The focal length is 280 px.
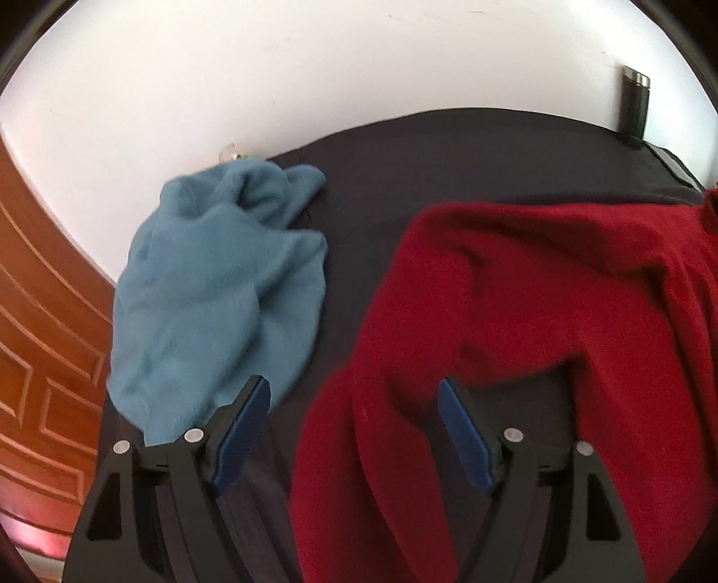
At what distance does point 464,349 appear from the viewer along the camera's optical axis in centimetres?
14.3

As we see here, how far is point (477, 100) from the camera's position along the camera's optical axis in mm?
340

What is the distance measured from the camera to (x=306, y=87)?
1.052 feet

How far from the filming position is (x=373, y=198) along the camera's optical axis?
254mm

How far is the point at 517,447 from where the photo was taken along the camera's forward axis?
0.064 meters

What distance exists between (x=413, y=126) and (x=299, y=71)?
193 millimetres

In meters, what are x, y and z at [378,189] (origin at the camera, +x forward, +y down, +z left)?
(0.260, -0.116, -0.024)

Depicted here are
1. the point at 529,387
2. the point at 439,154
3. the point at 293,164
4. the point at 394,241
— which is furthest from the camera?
the point at 293,164

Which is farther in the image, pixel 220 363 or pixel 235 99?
pixel 235 99

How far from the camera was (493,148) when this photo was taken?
0.858 feet

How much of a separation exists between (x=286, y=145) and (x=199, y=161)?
16.4 centimetres

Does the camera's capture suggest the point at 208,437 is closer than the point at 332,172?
Yes

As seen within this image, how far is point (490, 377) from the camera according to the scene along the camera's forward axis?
0.446 feet

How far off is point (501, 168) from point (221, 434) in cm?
31.6

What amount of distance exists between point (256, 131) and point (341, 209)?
271mm

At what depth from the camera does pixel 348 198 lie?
10.33 inches

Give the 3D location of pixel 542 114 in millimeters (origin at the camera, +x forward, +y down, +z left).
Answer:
(298, -320, -314)

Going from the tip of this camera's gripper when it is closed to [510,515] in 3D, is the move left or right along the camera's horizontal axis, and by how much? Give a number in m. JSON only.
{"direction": "right", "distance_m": 0.035}

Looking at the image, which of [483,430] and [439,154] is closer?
[483,430]

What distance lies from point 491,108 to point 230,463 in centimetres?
51.1

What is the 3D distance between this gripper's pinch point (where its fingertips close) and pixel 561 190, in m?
0.261

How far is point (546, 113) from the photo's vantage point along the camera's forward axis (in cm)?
33.0

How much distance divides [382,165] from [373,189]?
0.160ft

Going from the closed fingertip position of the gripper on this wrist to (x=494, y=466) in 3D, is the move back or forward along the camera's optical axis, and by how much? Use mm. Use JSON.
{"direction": "back", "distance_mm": 70}

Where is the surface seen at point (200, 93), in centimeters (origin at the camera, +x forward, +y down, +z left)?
(28.9, -33.6, 24.5)

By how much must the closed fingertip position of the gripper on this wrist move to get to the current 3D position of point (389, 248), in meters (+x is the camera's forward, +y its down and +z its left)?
(0.079, -0.079, -0.027)

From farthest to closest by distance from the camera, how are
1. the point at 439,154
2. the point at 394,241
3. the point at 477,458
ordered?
the point at 439,154 > the point at 394,241 > the point at 477,458
